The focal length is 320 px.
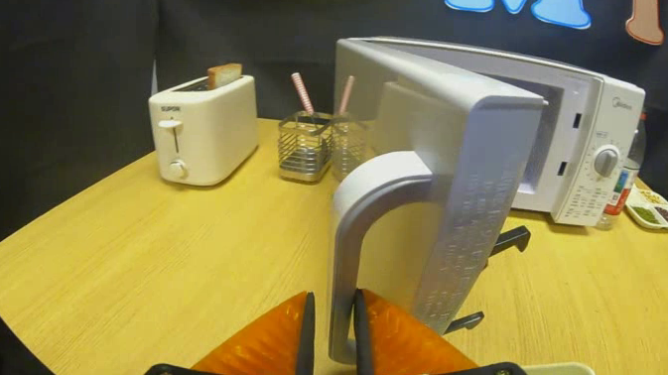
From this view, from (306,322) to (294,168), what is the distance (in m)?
0.429

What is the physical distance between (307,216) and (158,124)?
0.277m

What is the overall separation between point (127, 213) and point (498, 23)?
85.4cm

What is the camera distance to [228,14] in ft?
2.424

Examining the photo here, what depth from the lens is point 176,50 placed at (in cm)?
82.0

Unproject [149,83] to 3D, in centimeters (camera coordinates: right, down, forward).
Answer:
(-57.3, -35.7, 84.0)

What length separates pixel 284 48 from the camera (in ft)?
2.494

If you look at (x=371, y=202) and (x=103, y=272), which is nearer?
(x=371, y=202)

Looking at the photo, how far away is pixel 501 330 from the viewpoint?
24.3 centimetres

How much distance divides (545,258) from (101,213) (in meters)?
0.641

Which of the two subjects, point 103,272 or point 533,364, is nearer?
point 533,364

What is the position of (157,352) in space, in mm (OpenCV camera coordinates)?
(-157, 173, 224)

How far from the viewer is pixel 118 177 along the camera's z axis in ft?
1.811

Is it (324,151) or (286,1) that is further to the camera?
(286,1)

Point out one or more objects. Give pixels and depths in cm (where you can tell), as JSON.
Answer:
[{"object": "wire basket", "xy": [304, 145]}, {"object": "white microwave", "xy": [580, 135], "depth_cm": 32.2}, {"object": "glass", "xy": [348, 145]}, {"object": "bottle", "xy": [624, 180]}, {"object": "wooden table", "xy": [139, 275], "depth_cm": 31.7}, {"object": "small tray", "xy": [654, 209]}]

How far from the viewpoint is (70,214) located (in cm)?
41.8

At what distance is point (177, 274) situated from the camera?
32.5cm

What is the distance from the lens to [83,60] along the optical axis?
23.20 inches
